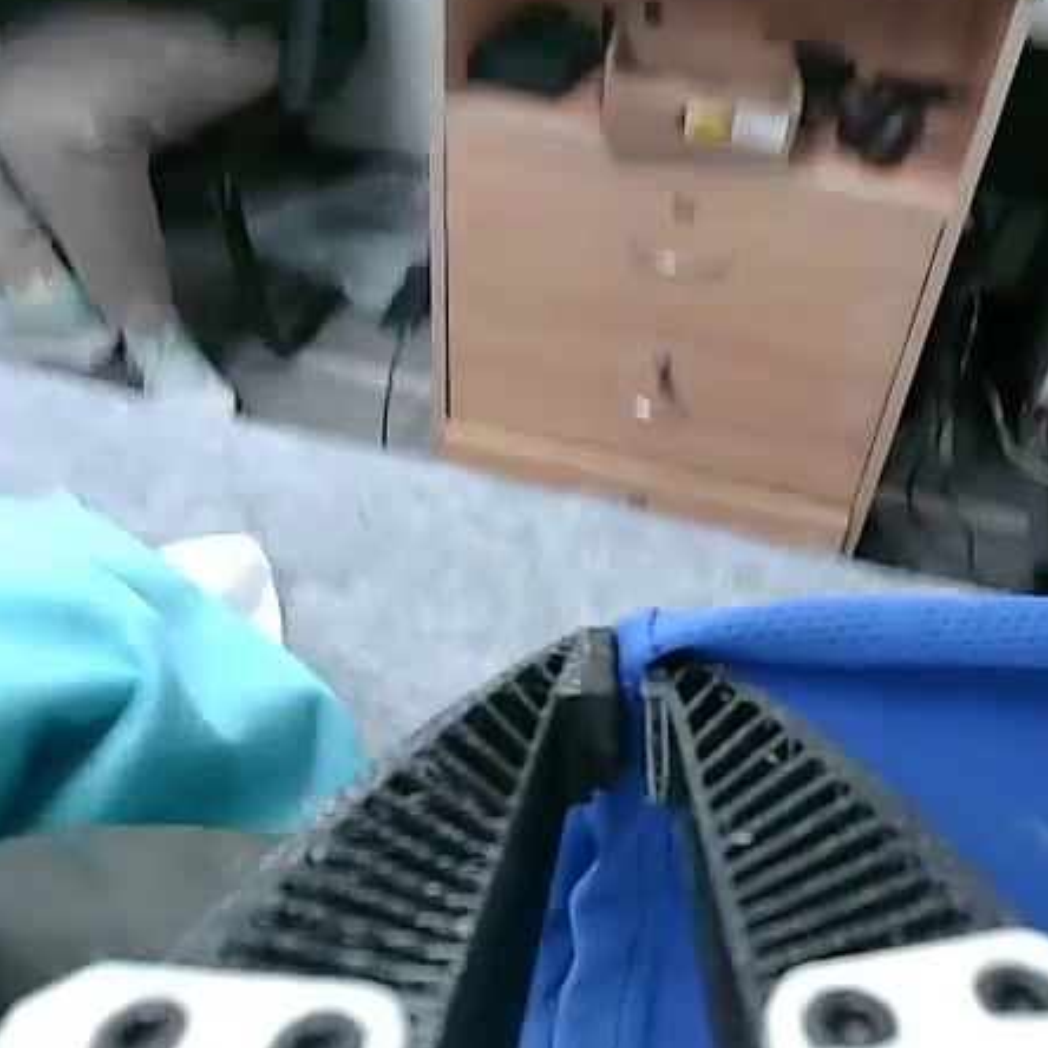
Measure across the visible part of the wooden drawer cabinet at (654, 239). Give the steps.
Physical size ≈ 49.9 cm
Edge pixels: (437, 239), (954, 239)
Apparent size = 954 - 437 = 517 px
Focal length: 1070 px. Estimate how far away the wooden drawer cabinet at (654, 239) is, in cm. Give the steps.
Depth = focal length × physical size / apparent size = 1070 × 49.9 / 517 = 103.3 cm
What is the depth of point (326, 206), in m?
1.900
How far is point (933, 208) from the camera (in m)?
0.942
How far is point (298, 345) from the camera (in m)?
1.604
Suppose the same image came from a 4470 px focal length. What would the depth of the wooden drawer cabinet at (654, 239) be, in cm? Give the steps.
Depth = focal length × physical size / apparent size = 4470 × 49.9 / 517 = 431.4 cm
